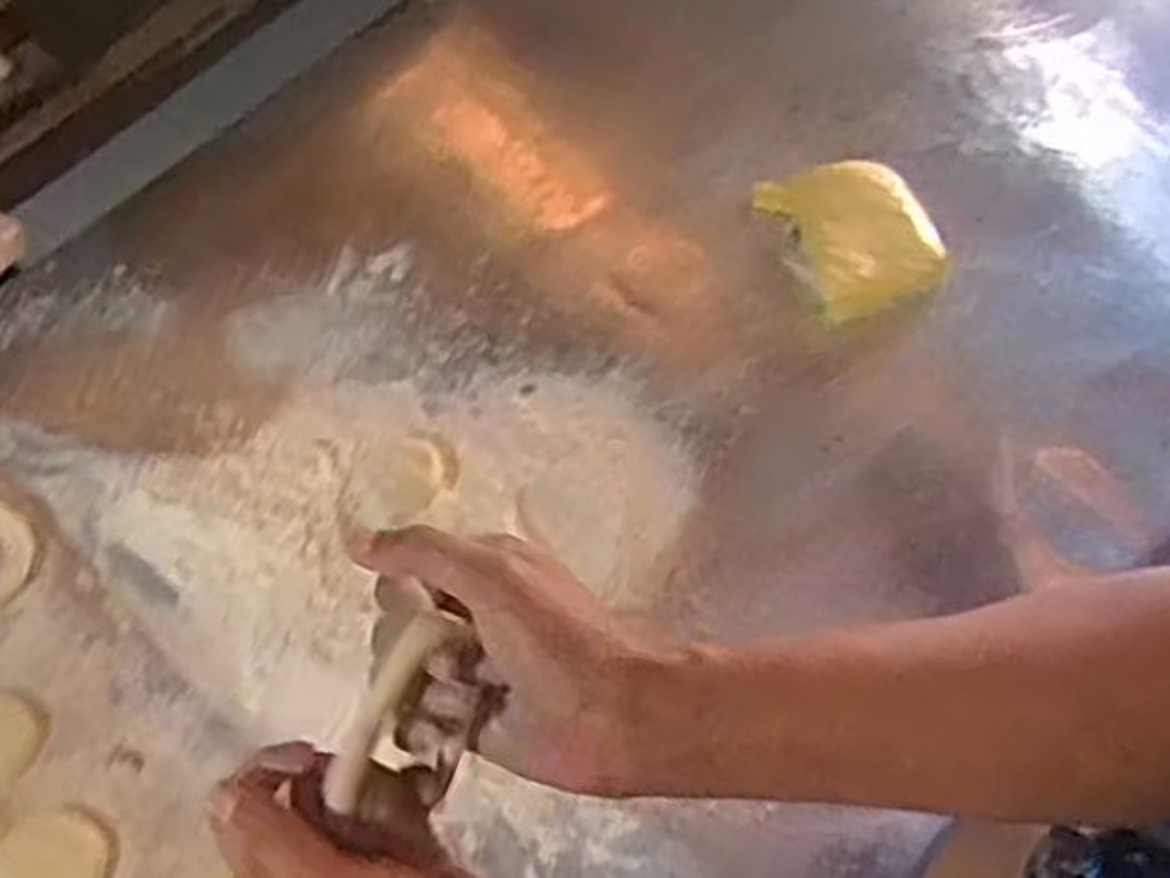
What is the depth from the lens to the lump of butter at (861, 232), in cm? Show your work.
Opposite edges: (812, 166), (898, 304)
True size parallel to the image plane: about 10.7 cm
Size in the image = sqrt((898 - 812)^2 + (304 - 166)^2) = 163 px
Focal length: about 1230 px
Depth = focal length * true size / size in the image = 1230 * 10.7 / 163 = 80.7 cm
